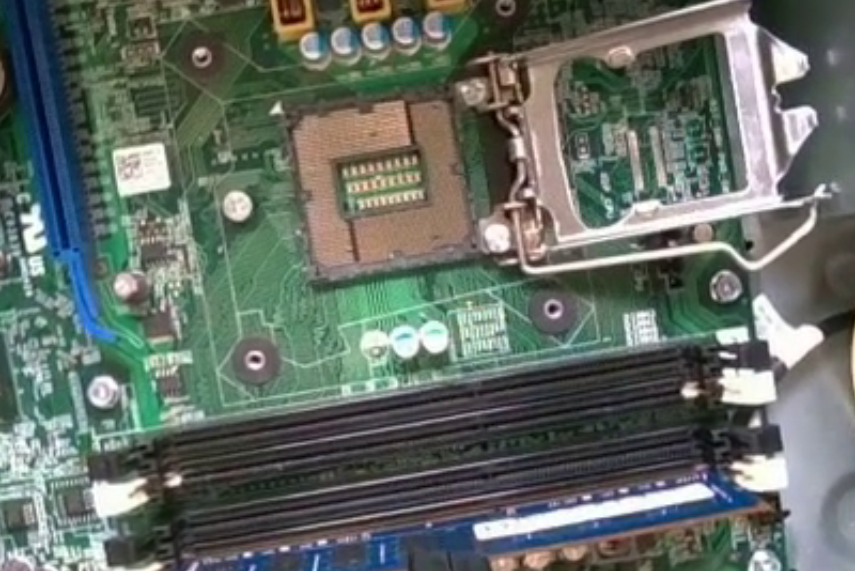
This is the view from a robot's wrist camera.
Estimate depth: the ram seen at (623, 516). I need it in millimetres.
183 mm.

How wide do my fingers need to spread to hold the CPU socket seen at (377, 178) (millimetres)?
39 mm.

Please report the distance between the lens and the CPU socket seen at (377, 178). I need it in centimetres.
20.7 cm.

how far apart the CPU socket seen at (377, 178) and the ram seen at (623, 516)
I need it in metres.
0.098 m.

